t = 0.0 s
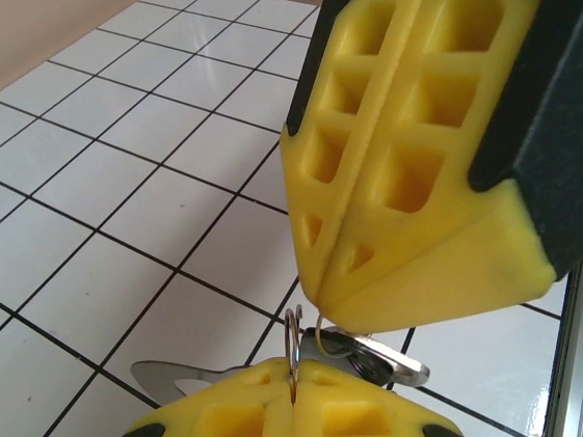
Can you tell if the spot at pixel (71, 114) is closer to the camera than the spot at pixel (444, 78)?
no

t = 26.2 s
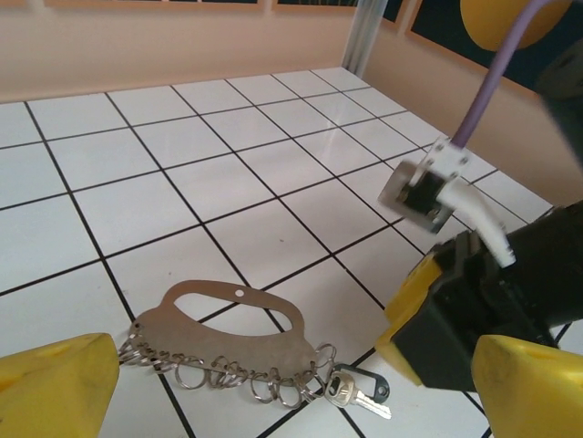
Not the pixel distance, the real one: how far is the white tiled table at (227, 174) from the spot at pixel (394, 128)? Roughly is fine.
13 inches

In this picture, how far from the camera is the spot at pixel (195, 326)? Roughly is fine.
12 inches

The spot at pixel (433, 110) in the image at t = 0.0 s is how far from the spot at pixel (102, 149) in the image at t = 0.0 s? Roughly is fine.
19 inches

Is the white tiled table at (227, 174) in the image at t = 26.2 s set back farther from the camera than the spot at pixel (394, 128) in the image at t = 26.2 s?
no

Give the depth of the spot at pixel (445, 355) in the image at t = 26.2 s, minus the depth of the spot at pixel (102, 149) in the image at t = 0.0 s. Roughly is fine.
-11 inches

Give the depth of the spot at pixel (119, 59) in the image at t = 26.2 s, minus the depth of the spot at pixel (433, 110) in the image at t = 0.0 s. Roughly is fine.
18 inches

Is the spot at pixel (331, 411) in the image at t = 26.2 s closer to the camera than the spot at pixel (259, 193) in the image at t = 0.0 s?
yes

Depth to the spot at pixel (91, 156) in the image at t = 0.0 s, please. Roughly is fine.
18 inches

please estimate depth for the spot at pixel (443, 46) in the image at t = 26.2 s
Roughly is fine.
27 inches

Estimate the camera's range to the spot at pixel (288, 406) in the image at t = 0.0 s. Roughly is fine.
3 inches

